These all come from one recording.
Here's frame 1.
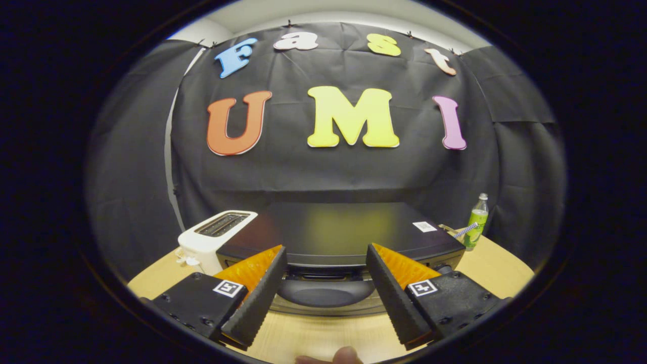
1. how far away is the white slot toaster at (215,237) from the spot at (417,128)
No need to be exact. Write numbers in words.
Seven hundred sixty-nine millimetres.
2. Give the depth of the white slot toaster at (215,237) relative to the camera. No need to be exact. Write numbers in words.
Two hundred thirty-six millimetres.
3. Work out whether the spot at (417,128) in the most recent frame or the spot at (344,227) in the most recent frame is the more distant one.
The spot at (417,128) in the most recent frame.
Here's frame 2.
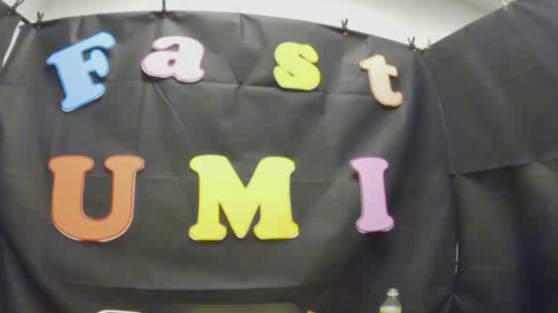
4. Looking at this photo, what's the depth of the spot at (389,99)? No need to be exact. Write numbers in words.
One thousand two hundred fifty-three millimetres.
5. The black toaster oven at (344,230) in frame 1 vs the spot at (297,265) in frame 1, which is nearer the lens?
The spot at (297,265) in frame 1.
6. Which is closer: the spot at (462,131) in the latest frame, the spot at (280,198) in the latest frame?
The spot at (280,198) in the latest frame.
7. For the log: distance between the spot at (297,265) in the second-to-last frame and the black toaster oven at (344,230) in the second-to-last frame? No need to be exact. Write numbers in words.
One hundred nine millimetres.
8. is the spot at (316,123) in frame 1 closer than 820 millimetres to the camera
Yes.
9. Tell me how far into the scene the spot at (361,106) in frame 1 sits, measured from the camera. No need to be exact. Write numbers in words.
Five hundred fifty-six millimetres.
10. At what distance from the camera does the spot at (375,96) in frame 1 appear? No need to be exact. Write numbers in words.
Five hundred fifty-three millimetres.
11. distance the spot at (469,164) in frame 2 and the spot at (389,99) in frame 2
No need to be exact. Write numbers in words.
Four hundred sixty-four millimetres.
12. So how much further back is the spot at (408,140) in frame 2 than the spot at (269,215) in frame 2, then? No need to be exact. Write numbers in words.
Two hundred twenty-seven millimetres.
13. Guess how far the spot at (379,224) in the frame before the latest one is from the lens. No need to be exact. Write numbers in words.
Two hundred fifty-seven millimetres.
